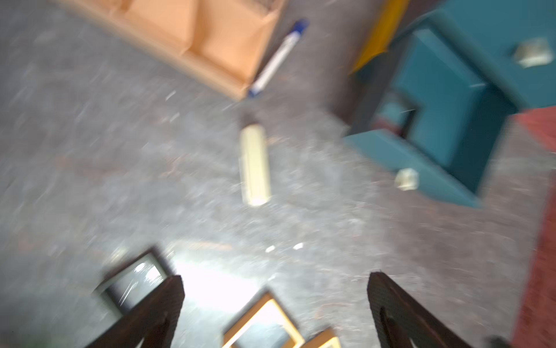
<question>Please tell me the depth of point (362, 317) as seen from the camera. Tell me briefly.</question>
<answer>Depth: 35.7 cm.</answer>
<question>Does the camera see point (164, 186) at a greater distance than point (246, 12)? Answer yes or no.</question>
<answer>yes</answer>
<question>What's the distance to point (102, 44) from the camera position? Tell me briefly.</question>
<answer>It's about 25.6 cm away.</answer>
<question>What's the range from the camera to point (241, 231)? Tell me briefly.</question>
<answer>The camera is 30.1 cm from point (241, 231).</answer>
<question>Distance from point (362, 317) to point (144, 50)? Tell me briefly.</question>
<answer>I'd say 53.7 cm.</answer>
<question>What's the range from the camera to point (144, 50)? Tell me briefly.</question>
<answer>Roughly 26.8 cm.</answer>
